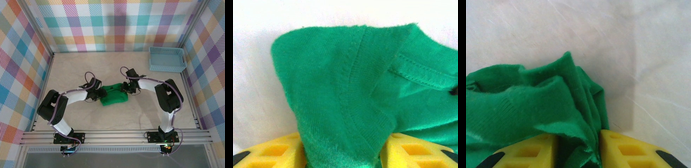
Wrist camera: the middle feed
Which one's further back, pixel (405, 115) or pixel (344, 139)? Reply in plain English.
=> Probably pixel (405, 115).
Determine whether the ribbed collar cloth near (356, 87) is positioned at a distance of less than 0.041 metres from the camera.
=> No
Report the depth value at pixel (339, 38). [m] Reply in plain English.
=> Depth: 0.082 metres.
Which has more distance from the camera: pixel (255, 92) or pixel (434, 99)? Reply in plain English.
=> Pixel (434, 99) is deeper.
Is distance camera to pixel (353, 137) smaller than 0.05 metres?
=> No
Please verify whether the lens is less than 0.05 metres from pixel (320, 84).
=> No
For the log: distance between pixel (339, 38) and the ribbed collar cloth near (356, 87) (m)? Reply in plain English.
=> Somewhere around 0.031 metres.
